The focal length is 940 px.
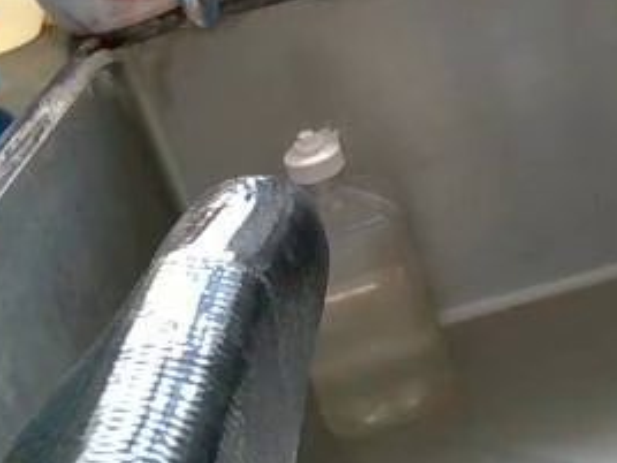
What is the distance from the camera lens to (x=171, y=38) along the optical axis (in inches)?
20.21

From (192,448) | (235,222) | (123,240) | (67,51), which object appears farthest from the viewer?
(67,51)

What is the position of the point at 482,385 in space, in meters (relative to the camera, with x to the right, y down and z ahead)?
(0.103, 0.091, 0.537)

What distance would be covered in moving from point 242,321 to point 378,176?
484mm

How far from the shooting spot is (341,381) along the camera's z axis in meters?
0.52

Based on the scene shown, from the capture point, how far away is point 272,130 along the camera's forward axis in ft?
1.76

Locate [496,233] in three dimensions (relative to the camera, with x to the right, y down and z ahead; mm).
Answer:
(118, 2, 566)

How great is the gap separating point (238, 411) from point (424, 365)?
471mm

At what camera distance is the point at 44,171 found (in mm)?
391

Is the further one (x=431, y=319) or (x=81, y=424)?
(x=431, y=319)

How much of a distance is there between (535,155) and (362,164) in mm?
104

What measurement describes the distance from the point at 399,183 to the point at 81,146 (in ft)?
0.64

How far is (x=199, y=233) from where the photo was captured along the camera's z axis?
0.269 ft

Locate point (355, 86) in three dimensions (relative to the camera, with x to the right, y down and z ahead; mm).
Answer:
(28, -83, 526)

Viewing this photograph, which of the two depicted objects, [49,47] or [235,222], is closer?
[235,222]

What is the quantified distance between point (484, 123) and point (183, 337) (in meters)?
0.48

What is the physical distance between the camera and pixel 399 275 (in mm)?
508

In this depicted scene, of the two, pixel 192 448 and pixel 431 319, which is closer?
pixel 192 448

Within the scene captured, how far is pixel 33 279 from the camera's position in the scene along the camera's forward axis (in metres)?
0.35

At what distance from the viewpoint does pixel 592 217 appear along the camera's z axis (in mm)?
559

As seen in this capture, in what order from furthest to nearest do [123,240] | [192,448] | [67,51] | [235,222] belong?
[67,51] → [123,240] → [235,222] → [192,448]

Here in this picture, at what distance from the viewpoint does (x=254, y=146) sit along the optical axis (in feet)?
1.78

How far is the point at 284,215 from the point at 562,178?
48.6cm
